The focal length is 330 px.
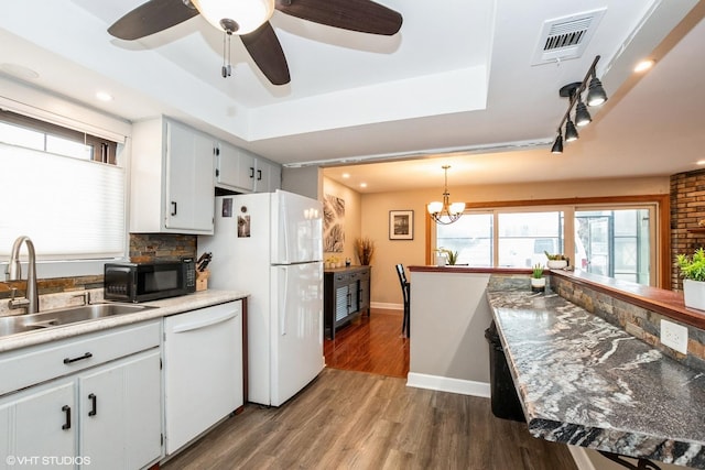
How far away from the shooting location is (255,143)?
2.95 metres

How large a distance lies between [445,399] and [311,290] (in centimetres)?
151

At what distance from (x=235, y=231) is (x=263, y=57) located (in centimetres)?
159

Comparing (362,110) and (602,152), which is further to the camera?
(602,152)

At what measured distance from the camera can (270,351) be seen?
2643mm

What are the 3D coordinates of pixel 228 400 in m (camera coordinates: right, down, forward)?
(-0.91, 1.21, 2.42)

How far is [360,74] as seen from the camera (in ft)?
7.56

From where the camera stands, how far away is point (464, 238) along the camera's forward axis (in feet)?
20.2

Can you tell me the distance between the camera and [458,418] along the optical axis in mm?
2514

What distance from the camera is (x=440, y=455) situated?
2.07 metres

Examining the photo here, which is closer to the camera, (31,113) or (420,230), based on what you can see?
(31,113)

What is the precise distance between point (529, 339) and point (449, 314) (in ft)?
5.39

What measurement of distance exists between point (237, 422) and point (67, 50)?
2511mm

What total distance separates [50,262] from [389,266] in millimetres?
5259

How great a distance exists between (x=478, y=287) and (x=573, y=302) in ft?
2.65

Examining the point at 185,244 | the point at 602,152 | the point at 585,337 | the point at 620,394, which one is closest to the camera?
the point at 620,394

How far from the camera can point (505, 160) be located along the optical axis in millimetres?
4148

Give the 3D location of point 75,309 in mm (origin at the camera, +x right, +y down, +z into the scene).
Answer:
(-1647, 445, 1963)

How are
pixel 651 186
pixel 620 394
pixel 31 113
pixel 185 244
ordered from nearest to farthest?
pixel 620 394, pixel 31 113, pixel 185 244, pixel 651 186

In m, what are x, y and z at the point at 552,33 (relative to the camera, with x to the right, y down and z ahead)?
(0.88, -0.89, 1.46)

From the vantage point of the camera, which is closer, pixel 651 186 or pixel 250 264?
pixel 250 264

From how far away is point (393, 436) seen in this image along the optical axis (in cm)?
228

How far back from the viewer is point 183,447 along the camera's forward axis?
6.76 ft
